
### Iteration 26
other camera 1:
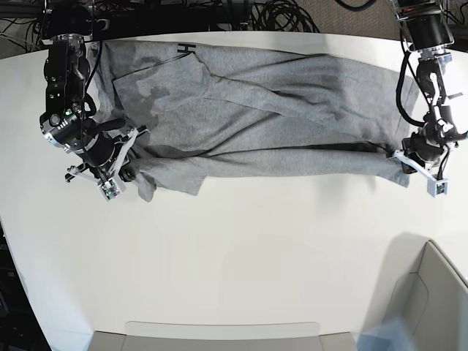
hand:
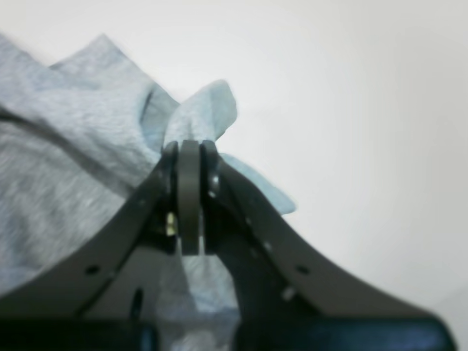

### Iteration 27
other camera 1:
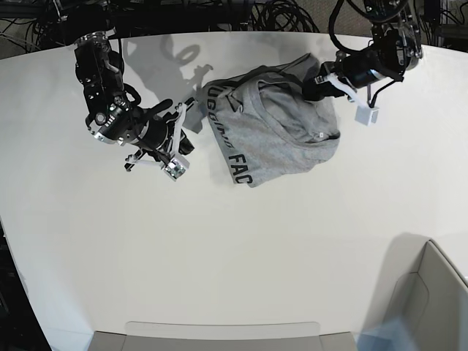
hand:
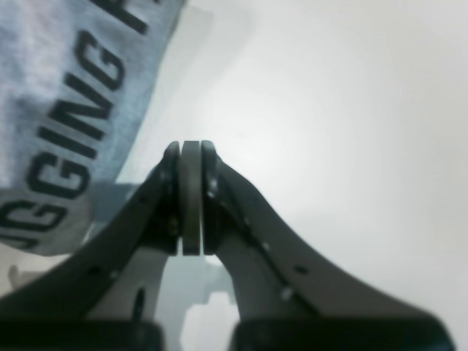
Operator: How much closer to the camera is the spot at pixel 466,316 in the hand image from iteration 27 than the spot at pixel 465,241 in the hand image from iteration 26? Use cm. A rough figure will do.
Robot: 8
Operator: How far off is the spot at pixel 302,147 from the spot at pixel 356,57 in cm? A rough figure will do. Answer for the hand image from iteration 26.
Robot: 10
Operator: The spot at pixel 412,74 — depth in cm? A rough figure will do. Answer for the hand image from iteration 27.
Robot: 18
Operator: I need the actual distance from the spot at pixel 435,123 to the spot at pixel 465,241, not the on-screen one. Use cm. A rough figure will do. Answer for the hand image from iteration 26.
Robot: 12
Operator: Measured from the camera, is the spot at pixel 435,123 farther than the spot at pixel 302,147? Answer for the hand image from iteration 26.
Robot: Yep.
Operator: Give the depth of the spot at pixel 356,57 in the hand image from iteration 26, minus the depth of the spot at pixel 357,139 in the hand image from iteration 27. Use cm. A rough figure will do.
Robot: 8
